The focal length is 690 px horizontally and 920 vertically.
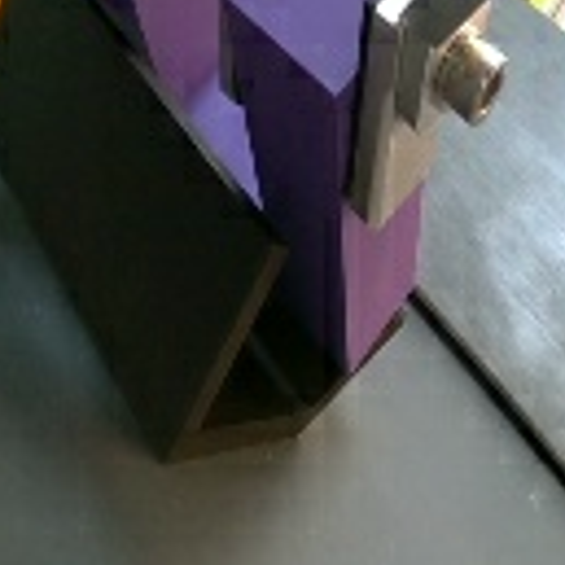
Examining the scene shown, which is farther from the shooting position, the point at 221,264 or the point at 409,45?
the point at 221,264

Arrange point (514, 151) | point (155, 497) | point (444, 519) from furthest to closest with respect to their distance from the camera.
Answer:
point (514, 151)
point (444, 519)
point (155, 497)

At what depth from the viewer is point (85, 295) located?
0.589ft

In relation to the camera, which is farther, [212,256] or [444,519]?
[444,519]

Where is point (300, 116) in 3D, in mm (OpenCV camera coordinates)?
(3, -24, 133)

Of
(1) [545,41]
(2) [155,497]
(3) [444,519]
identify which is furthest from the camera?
(1) [545,41]

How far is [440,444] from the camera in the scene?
0.272m

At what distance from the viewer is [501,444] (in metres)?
0.317

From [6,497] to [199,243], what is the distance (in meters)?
0.058

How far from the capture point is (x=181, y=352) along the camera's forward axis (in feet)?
0.524

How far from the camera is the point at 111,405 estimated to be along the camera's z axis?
0.537 feet

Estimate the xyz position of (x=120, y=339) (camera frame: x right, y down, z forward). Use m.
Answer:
(-0.041, 0.011, 0.172)

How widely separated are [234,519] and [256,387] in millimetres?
38

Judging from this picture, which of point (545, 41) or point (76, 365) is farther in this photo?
point (545, 41)

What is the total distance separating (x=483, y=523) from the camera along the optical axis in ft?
0.813

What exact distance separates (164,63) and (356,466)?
0.109 meters

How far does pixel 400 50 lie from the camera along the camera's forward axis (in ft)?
0.360

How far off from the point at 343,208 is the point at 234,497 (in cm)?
6.3

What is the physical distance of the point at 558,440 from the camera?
33.5 centimetres

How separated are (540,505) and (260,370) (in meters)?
0.157

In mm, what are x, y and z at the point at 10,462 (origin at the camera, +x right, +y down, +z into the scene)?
(-53, 26, 133)

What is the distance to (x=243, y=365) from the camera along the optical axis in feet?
0.659
